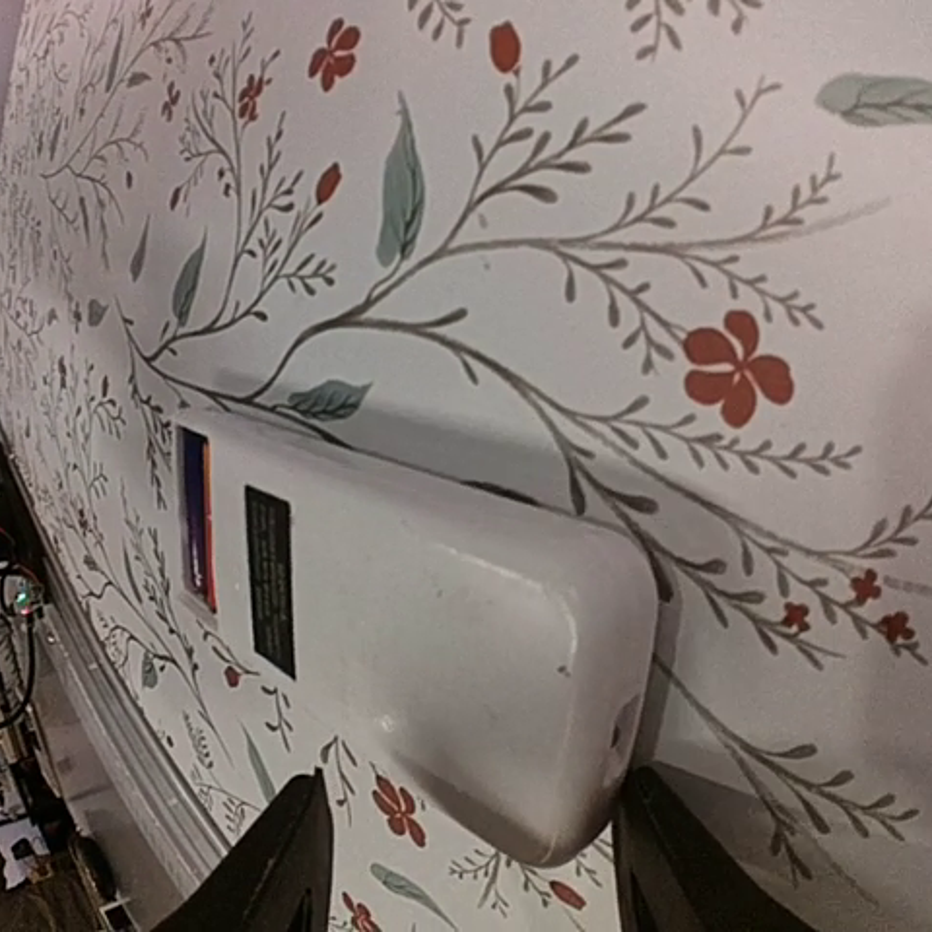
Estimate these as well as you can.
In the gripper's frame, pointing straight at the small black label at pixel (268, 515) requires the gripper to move up.
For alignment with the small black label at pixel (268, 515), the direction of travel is left.
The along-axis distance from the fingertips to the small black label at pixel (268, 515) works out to 4 centimeters.
